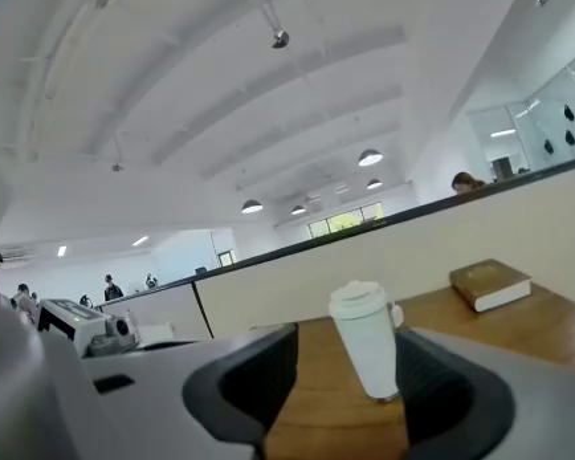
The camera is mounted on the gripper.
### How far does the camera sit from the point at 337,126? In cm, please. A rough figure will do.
415 cm

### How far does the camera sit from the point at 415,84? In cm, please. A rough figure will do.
256 cm

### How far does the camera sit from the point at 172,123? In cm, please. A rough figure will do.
347 cm

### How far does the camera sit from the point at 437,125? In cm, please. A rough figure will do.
243 cm

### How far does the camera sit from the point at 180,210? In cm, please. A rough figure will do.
509 cm

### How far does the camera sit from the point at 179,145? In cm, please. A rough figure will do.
395 cm

